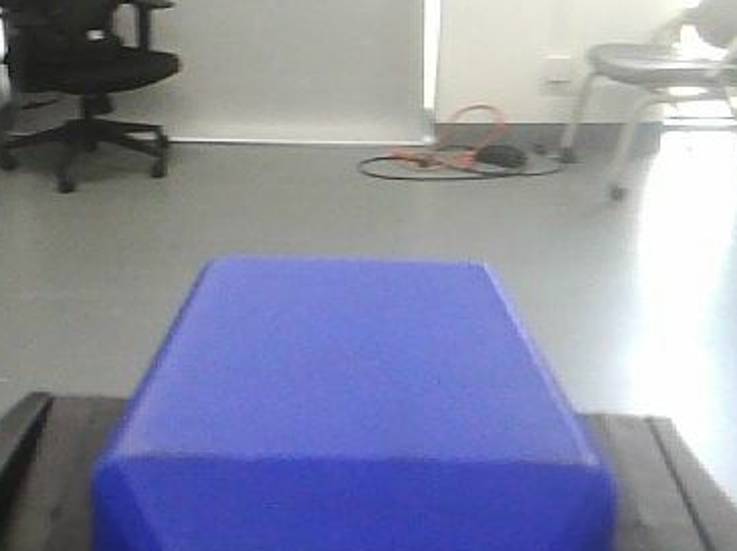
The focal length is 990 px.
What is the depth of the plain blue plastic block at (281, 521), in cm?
7.9
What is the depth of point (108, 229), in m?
3.035
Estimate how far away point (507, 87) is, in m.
3.611
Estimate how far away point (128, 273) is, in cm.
272.0
